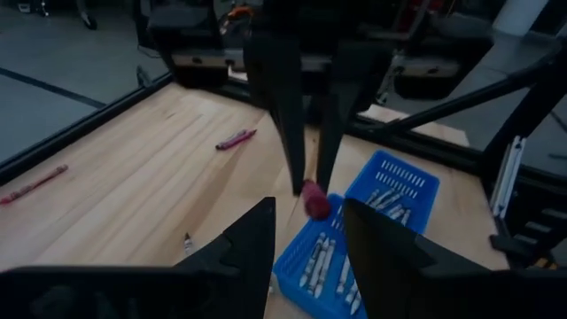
Would a move to the left bring the gripper in line with the blue basket @ column 386, row 174? Yes or no?
no

